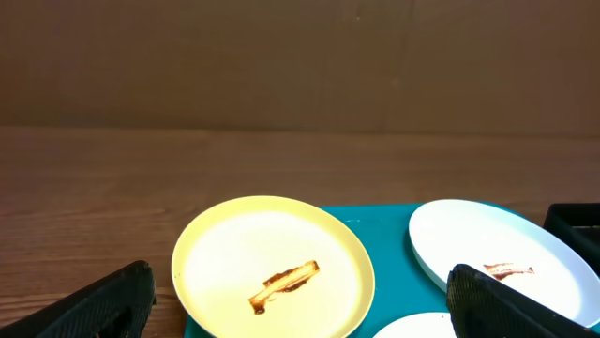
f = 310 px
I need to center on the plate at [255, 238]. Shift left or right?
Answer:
To center on the plate at [255, 238], the arm must translate left.
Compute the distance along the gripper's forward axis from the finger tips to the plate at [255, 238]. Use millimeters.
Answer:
The plate at [255, 238] lies ahead of the gripper tips, along the gripper axis, by 189 millimeters.
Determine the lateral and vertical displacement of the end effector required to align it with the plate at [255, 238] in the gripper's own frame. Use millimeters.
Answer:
The in-plane displacement from the gripper axis to the plate at [255, 238] amounts to 49 millimeters left and 136 millimeters down.
